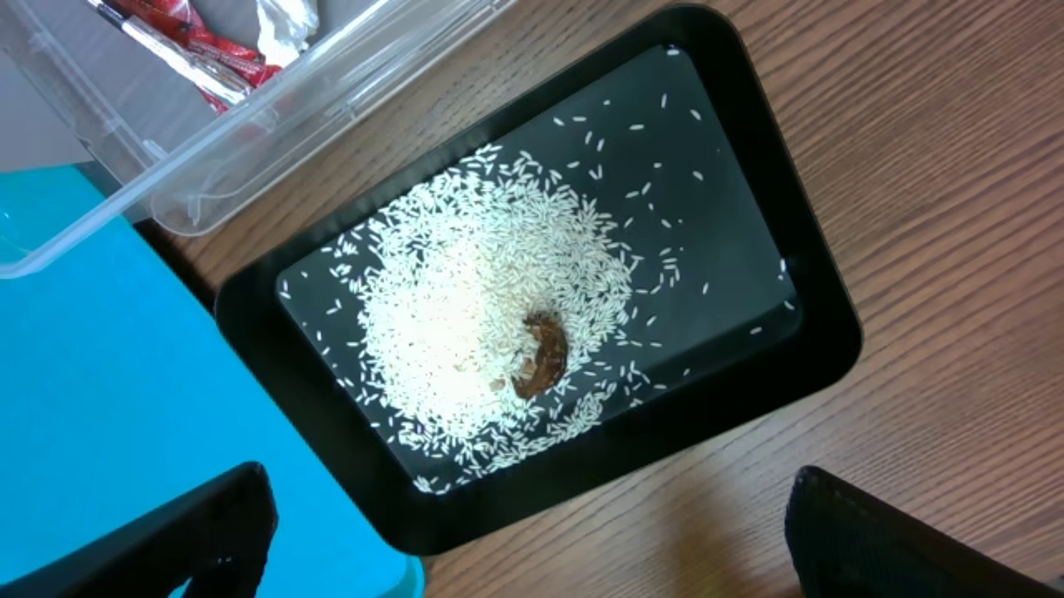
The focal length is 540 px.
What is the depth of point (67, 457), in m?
0.343
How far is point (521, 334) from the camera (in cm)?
28.9
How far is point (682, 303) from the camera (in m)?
0.287
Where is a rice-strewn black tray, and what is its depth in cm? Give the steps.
Position in the image: (755, 331)
Opposite edges: (321, 457), (791, 168)
Apparent size = √((791 - 321)² + (457 - 168)²) = 552 px
True size ≈ 27.3 cm
Depth = focal length · true size / apparent size = 540 · 27.3 / 552 = 26.7 cm
